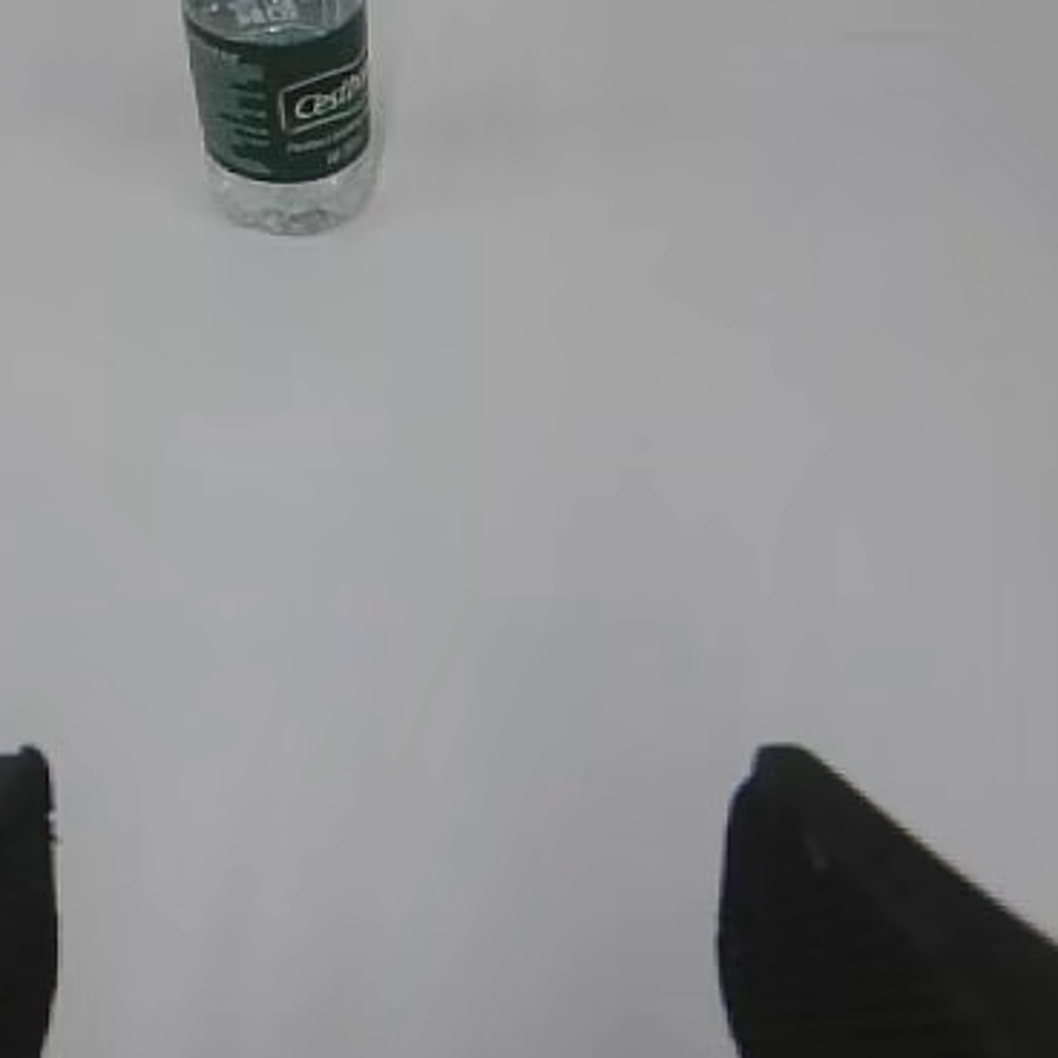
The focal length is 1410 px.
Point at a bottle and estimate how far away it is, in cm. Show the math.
Location: (277, 79)
Edge pixels: (189, 55), (368, 32)
Size in the image = √((368 − 189)² + (55 − 32)²) = 180 px
Real size ≈ 5.8 cm
Distance = focal length × real size / size in the image = 1410 × 5.8 / 180 = 45.4 cm
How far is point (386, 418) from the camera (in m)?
0.448
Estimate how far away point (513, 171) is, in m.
0.520
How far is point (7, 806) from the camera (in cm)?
10.5
